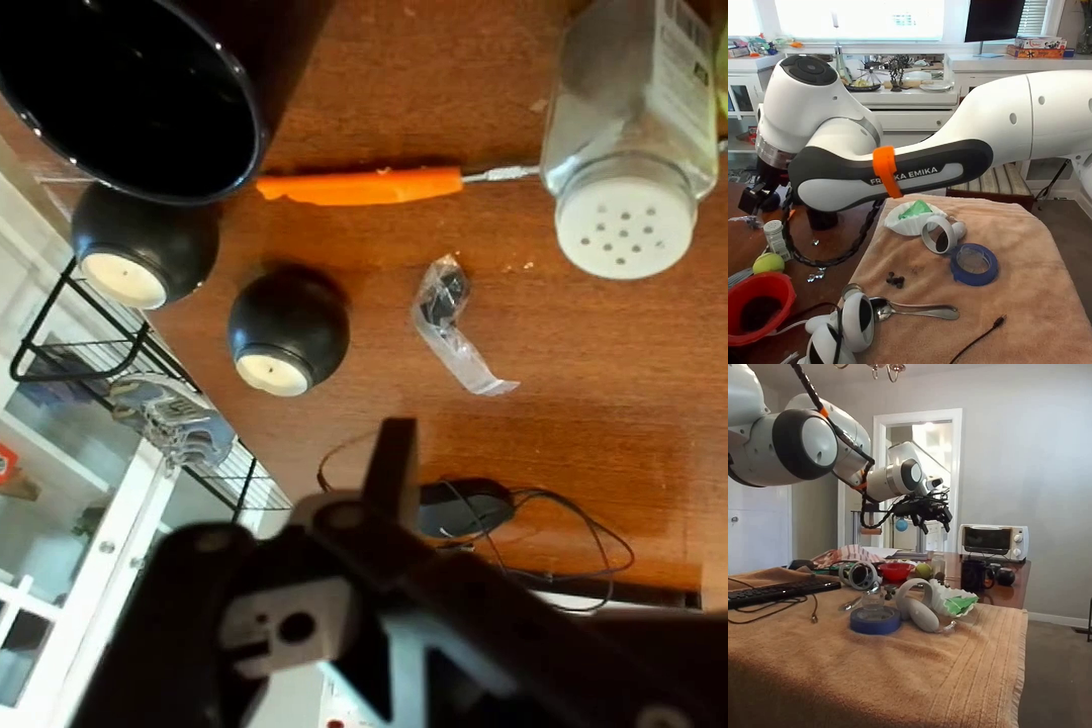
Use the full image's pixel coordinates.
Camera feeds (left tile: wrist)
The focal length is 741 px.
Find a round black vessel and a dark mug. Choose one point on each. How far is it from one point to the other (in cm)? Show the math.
Round black vessel: pixel (295, 314), depth ≈ 40.1 cm
Dark mug: pixel (125, 102), depth ≈ 24.5 cm
Offset in the image plane ≈ 6.2 cm
Depth offset = 40.1 - 24.5 = 15.6 cm
Total distance = sqrt(offset in the image plane^2 + depth offset^2) = sqrt(6.2^2 + 15.6^2) = 16.8 cm
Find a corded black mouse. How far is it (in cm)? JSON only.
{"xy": [466, 507], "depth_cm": 61.0}
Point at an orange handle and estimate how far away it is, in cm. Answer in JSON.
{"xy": [377, 188], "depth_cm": 34.3}
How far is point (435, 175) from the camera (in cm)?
33.4
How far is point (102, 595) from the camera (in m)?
1.785
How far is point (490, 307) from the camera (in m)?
0.425
